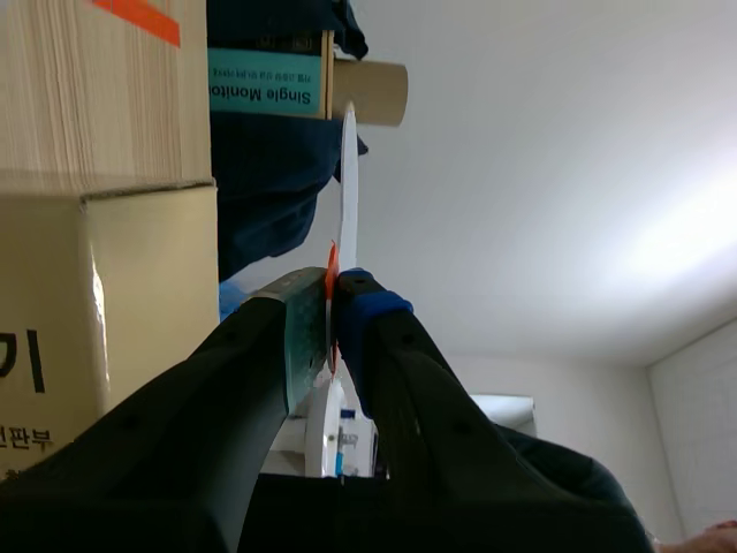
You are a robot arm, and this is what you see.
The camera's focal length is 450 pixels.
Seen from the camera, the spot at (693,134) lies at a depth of 1.1 meters.
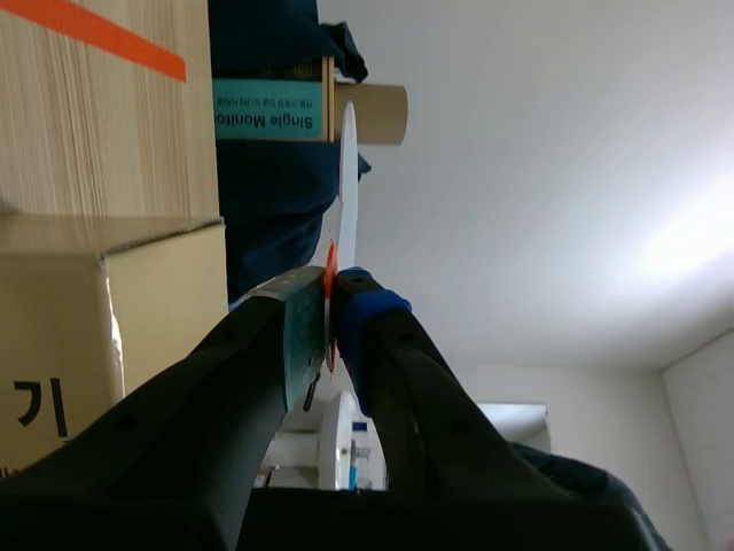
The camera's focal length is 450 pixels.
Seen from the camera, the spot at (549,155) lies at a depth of 1.2 meters.
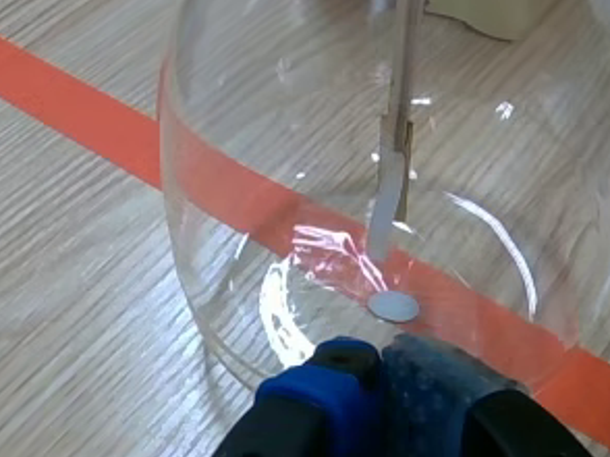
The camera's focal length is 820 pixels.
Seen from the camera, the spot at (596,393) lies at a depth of 0.2 meters.
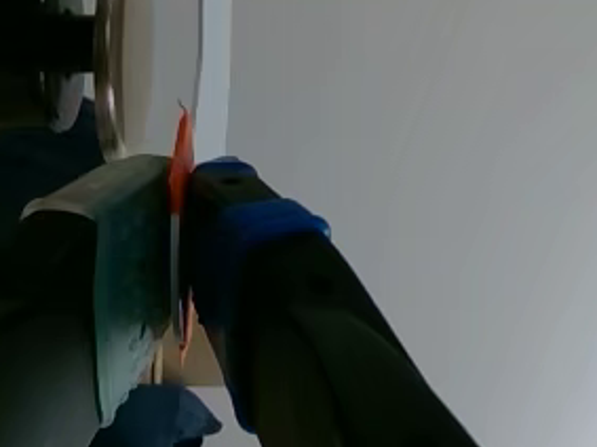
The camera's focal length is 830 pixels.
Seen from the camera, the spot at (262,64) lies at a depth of 1.0 meters.
